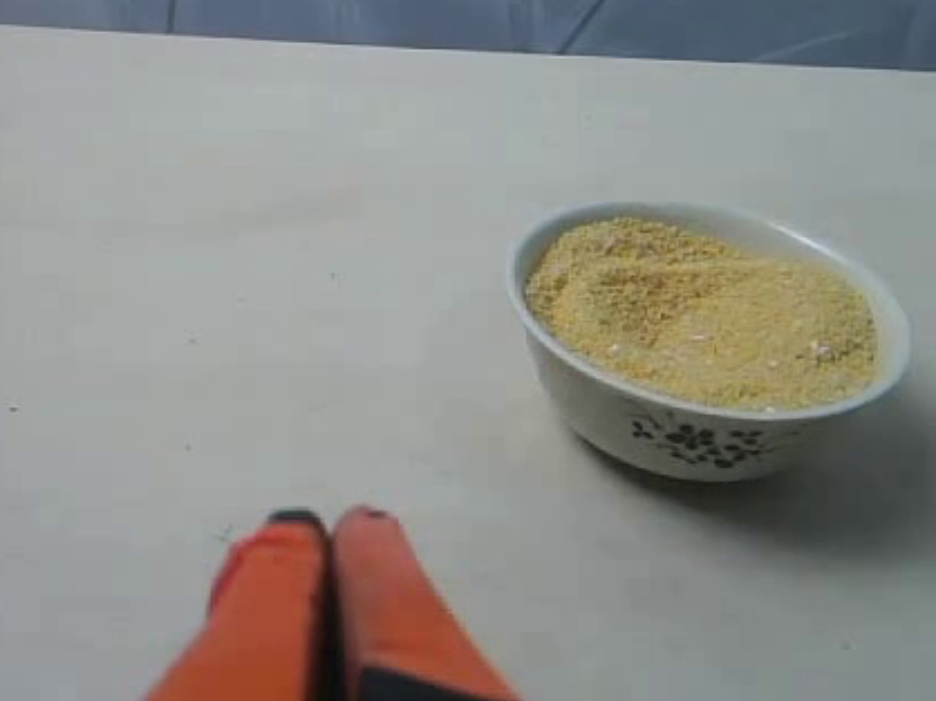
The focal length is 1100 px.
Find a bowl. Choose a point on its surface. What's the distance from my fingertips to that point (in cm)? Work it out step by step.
Where the fingertips would meet: at (338, 589), depth ~ 12.0 cm
Bowl: at (648, 428), depth ~ 32.8 cm
Ahead = object depth - fingertip depth = 32.8 - 12.0 = 20.8 cm
Right of the fingertips ~ 9.5 cm
Down from the fingertips ~ 0.8 cm
Total distance = sqrt(ahead**2 + right**2 + down**2) = sqrt(20.8**2 + 9.5**2 + 0.8**2) = 22.9 cm
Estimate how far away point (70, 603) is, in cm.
32.2
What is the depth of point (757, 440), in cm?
32.1
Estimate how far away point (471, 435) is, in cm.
38.4
